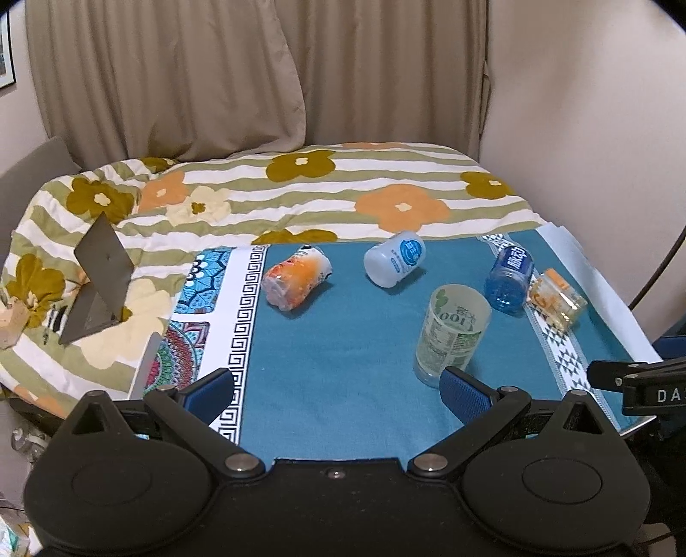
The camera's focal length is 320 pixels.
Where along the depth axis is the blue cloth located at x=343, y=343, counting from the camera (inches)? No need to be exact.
That's 15 inches.
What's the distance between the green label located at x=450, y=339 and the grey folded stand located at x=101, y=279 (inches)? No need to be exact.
They're about 28 inches apart.
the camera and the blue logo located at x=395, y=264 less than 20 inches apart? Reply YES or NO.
YES.
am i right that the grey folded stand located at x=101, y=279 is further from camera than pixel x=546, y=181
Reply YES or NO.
NO.
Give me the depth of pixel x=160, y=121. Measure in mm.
Pixel x=160, y=121 sits about 1152 millimetres away.
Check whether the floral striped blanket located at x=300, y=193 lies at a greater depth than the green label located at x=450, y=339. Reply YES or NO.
YES.
